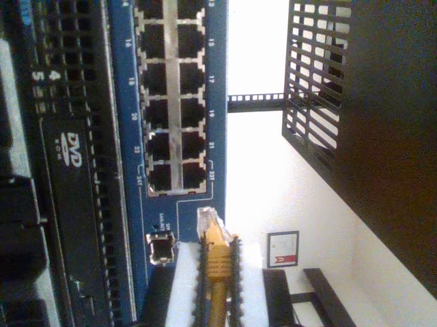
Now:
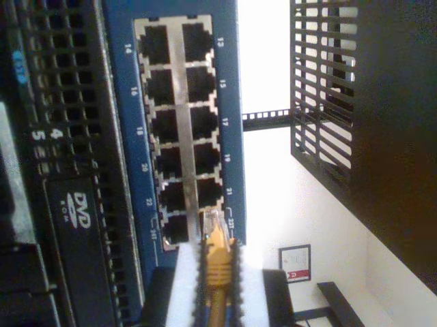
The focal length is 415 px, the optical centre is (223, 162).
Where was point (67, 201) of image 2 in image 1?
[61, 140]
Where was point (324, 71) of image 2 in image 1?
[319, 54]
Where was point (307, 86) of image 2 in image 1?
[302, 68]
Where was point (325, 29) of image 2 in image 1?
[322, 12]
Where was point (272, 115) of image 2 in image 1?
[267, 98]
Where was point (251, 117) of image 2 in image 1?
[246, 99]
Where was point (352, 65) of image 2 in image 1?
[344, 48]
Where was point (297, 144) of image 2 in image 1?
[288, 126]
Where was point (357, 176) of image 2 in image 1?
[344, 158]
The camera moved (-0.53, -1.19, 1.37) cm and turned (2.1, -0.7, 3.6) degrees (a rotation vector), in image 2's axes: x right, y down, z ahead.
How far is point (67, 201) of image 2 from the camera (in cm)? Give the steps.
In image 1: (61, 140)
Lens distortion: small
With the camera's turn undone = (61, 140) rotated by (-2.1, 0.7, -3.6) degrees = (66, 165)
Disparity in y = 165 - 201 = -36 px
Pixels from centre = 165 - 162 = 3 px
Depth = (focal length * move down - pixels from centre * move ahead) / disparity = (415 * (-1.19) - 3 * 1.37) / (-36) = (-493.85 - 4.11) / (-36) = -497.96 / (-36) = 13.8 cm
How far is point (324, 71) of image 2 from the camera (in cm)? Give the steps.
In image 1: (319, 54)
Lens distortion: small
With the camera's turn undone = (319, 54) rotated by (-2.1, 0.7, -3.6) degrees = (317, 64)
Disparity in x = 317 - 324 = -7 px, too small to triangulate
Estimated depth ~ 46.2 cm
